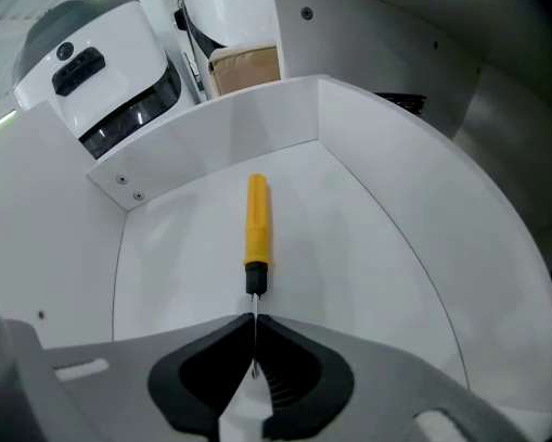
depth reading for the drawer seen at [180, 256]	13.3 centimeters
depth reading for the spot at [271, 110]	16.1 centimeters
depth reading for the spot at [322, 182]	16.6 centimeters
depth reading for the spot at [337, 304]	10.4 centimeters
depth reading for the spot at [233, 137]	16.9 centimeters
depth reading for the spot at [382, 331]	9.0 centimeters
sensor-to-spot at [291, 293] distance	11.1 centimeters
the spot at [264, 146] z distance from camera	19.1 centimeters
